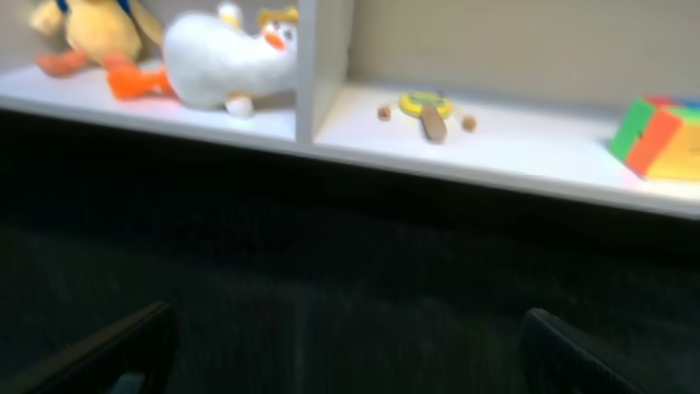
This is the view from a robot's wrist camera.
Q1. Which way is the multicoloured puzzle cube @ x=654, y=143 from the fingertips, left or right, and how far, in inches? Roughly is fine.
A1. For the multicoloured puzzle cube @ x=654, y=143: 9 inches to the right.

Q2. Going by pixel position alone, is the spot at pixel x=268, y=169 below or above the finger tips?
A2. In the image, the spot at pixel x=268, y=169 is above the finger tips.

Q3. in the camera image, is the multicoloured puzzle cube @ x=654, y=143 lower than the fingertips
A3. No.

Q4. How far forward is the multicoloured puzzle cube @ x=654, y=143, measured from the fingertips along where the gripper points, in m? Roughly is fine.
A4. 0.19 metres along the approach axis.

